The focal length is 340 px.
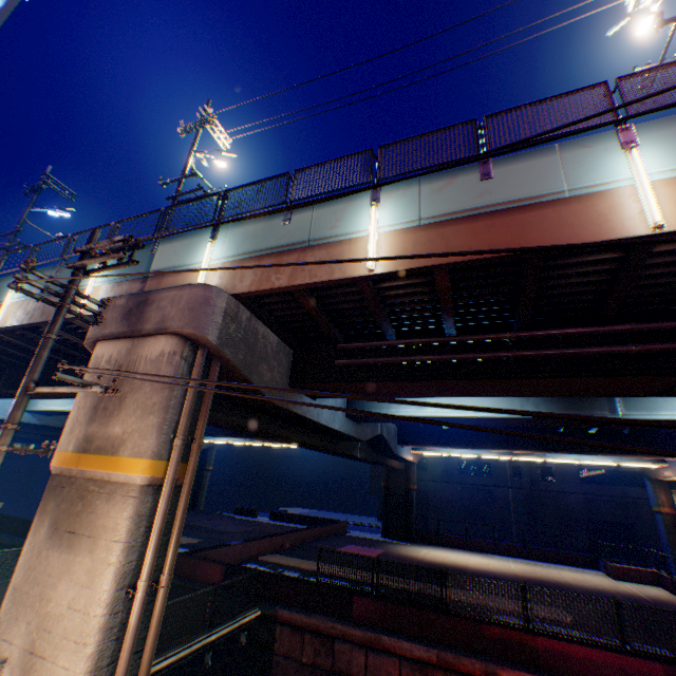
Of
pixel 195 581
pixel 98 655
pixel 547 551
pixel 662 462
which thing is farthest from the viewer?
pixel 547 551

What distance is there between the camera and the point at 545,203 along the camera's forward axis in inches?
263

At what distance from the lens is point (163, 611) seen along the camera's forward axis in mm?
6730

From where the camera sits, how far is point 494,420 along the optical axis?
47.1 ft

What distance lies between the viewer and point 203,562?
50.4ft

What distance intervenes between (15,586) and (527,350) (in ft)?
41.4

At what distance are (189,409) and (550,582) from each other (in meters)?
25.1

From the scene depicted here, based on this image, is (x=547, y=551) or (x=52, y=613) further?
(x=547, y=551)

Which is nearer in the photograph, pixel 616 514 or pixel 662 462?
pixel 662 462

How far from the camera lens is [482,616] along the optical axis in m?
11.2

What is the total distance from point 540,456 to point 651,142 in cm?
2576

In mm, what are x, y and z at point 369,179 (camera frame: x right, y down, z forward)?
(786, -4009, 8523)

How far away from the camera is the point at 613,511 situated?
117ft

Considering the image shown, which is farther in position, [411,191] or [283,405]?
[283,405]

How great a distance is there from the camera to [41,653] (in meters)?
6.17

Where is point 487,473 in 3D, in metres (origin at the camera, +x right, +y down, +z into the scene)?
(18.27, 16.59, 41.31)

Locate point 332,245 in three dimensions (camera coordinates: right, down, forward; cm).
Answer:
(-14, -228, 834)

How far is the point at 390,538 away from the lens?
3183 centimetres

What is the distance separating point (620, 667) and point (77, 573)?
14296mm

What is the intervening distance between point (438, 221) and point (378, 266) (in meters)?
1.64

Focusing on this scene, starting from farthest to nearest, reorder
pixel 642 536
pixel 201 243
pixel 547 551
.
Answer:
pixel 642 536 → pixel 547 551 → pixel 201 243

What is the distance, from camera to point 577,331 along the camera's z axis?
8398mm

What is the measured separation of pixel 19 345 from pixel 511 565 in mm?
33384
